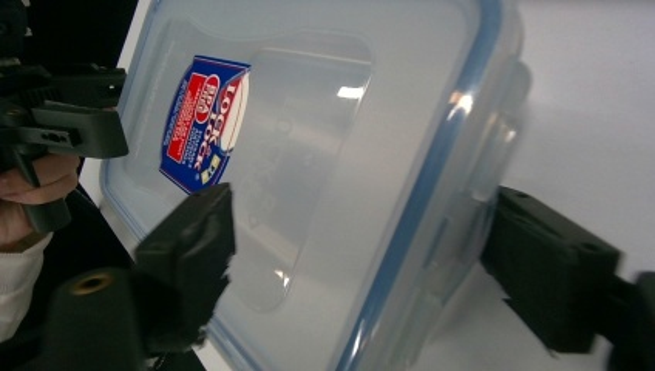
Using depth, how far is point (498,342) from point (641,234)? It's about 55 millimeters.
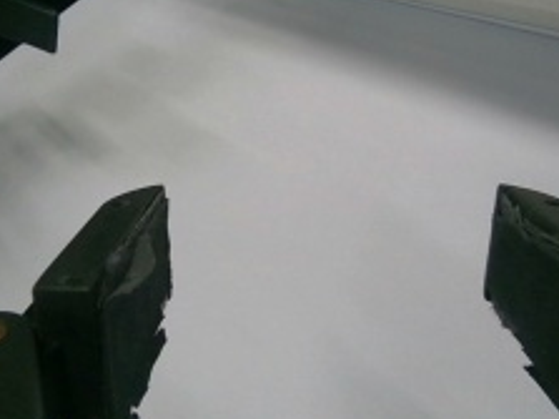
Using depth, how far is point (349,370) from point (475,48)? It's about 172 millimeters.
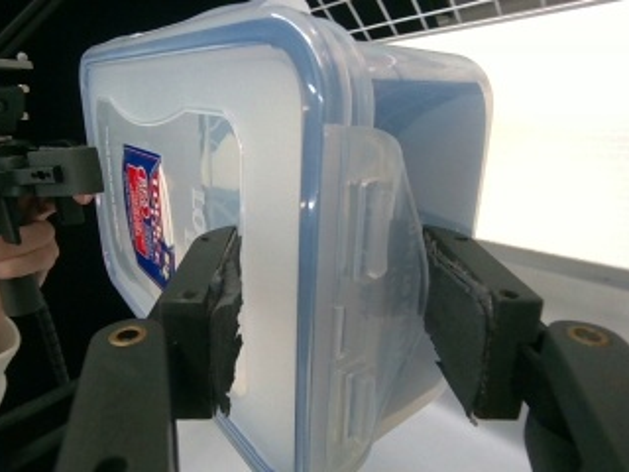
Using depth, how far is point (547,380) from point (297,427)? It's about 51 millimeters.
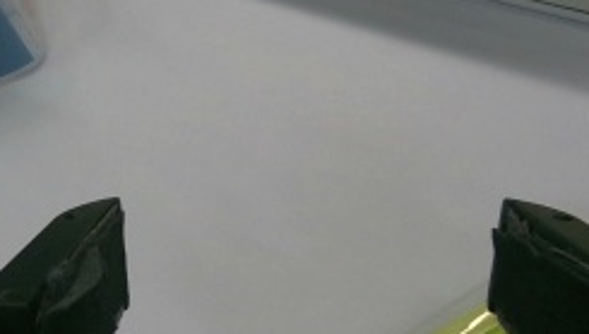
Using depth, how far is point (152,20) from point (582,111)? It's about 236 millimeters.
